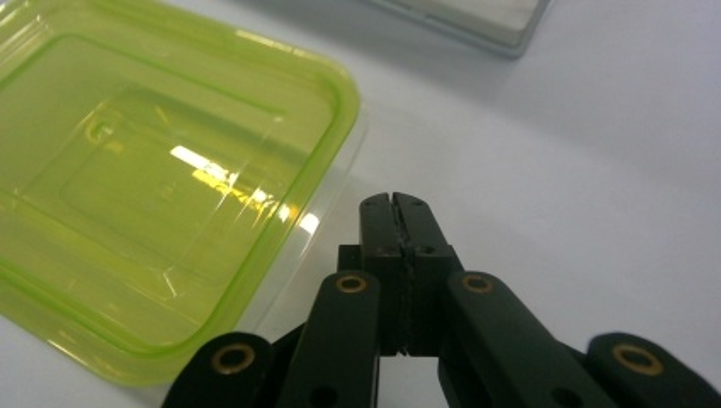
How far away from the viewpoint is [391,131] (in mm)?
177

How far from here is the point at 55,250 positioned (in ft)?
0.51

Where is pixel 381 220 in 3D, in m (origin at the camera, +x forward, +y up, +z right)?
(0.095, -0.004, 0.006)

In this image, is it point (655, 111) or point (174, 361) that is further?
point (655, 111)

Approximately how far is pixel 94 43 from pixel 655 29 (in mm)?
312

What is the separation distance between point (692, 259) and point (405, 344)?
14.5 cm

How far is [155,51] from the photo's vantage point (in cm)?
20.2

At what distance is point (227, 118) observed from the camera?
0.599 feet

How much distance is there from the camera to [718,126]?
0.18 m

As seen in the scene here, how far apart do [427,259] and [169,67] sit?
0.616 feet

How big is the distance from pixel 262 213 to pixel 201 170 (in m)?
0.04

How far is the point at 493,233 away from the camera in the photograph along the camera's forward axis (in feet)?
0.51

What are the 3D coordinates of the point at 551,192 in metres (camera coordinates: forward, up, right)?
(0.163, 0.005, 0.085)

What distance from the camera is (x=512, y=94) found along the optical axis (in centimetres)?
18.5

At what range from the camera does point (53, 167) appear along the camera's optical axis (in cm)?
17.4

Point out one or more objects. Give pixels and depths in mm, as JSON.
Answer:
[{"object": "yellow-green lid", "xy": [152, 194], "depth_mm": 166}]

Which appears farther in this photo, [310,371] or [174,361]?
[174,361]

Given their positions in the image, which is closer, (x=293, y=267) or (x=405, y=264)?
(x=405, y=264)
